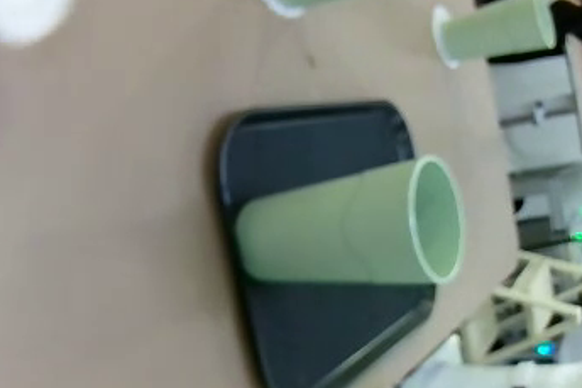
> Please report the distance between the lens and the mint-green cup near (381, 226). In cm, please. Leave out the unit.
39.4
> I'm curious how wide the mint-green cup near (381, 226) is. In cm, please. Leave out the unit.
7.3
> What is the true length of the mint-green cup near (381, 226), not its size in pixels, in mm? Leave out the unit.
171
